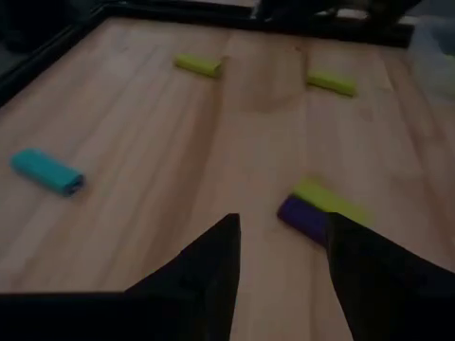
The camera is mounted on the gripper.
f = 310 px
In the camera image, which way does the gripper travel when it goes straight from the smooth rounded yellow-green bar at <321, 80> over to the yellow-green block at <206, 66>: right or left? left
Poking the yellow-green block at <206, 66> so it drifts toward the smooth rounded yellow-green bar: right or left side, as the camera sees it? left
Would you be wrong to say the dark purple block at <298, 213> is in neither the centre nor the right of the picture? yes
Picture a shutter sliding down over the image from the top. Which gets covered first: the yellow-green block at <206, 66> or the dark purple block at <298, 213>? the yellow-green block
